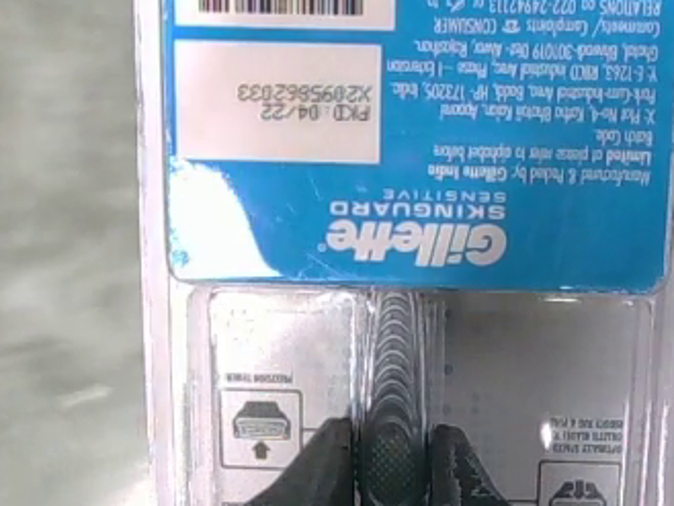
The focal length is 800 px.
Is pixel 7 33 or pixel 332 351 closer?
pixel 332 351

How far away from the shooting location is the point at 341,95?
0.152 m

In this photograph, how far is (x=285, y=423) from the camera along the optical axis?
162 millimetres

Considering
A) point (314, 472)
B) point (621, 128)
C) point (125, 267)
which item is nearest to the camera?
point (314, 472)

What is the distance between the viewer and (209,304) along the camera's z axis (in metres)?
0.161

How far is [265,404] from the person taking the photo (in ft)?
0.535

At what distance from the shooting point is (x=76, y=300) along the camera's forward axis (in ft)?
0.887

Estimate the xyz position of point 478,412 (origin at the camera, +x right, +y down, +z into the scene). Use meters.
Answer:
(0.027, 0.031, 0.150)

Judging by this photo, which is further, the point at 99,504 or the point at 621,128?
the point at 99,504

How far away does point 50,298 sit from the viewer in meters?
0.272

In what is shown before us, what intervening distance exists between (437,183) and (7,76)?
0.181 m

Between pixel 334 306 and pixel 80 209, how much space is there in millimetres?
140

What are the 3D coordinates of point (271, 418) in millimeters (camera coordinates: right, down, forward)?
(-13, 34, 163)

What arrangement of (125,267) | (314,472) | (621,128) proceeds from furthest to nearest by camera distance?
(125,267), (621,128), (314,472)

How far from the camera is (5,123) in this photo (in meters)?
0.275

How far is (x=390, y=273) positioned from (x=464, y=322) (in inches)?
0.65

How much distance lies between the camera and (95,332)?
269mm

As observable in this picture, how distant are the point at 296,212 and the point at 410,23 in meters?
0.040

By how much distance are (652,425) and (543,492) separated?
2.5 cm

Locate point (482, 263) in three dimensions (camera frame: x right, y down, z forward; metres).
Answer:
(0.027, 0.002, 0.146)

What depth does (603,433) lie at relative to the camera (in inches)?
5.79

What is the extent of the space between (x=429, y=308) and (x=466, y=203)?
0.068 feet

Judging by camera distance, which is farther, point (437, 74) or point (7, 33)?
point (7, 33)
